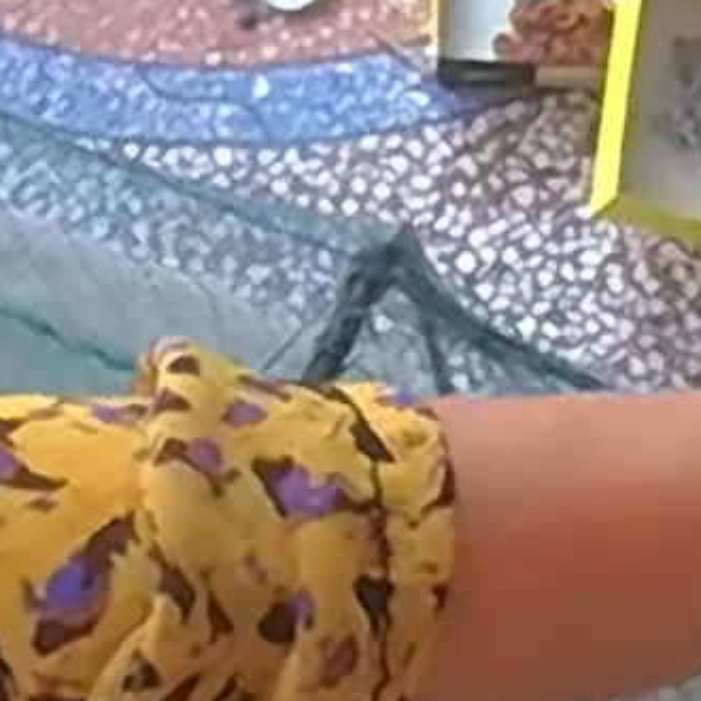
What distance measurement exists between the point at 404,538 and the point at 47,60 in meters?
1.234

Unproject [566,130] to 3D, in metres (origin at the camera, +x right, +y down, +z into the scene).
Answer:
(0.177, -0.181, 1.333)

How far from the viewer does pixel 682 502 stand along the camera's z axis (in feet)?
0.775

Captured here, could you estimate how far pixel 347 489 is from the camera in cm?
22.8

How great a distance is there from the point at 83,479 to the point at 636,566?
3.11 inches

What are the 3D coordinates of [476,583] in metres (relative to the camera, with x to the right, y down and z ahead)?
(0.018, 0.033, 0.233)

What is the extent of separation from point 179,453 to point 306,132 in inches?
45.53

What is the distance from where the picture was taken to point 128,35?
1.409 metres

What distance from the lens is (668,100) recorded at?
130.0cm

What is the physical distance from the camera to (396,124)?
135.5cm

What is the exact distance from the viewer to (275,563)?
0.745 ft

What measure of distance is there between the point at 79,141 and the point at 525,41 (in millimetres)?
380

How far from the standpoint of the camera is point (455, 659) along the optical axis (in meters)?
0.236

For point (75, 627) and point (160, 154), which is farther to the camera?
point (160, 154)

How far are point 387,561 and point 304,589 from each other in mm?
13

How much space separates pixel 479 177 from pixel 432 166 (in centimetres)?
4.0

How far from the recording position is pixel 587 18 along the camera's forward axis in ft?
4.423

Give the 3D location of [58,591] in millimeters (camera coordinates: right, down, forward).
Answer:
(-38, 31, 220)

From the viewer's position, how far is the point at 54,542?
223 millimetres

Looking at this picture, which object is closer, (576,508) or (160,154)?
(576,508)
